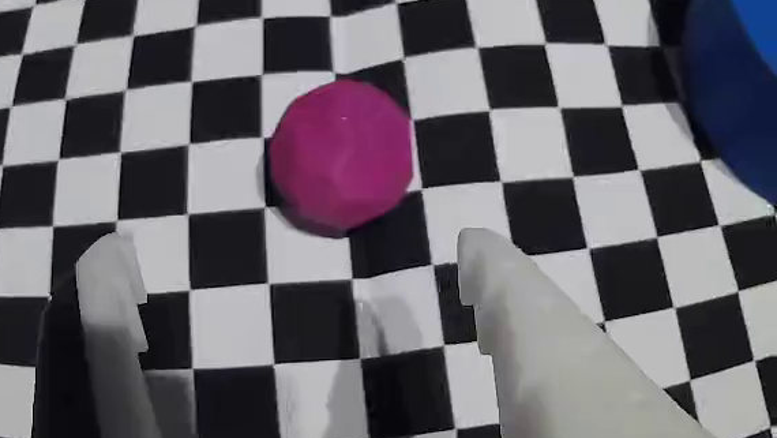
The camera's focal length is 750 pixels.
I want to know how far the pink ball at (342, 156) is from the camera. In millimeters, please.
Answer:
160 mm.
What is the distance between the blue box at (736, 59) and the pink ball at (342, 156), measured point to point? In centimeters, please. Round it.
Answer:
10 cm.
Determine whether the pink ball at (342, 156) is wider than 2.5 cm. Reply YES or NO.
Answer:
YES.
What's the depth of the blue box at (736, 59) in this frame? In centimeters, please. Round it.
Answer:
18 cm.
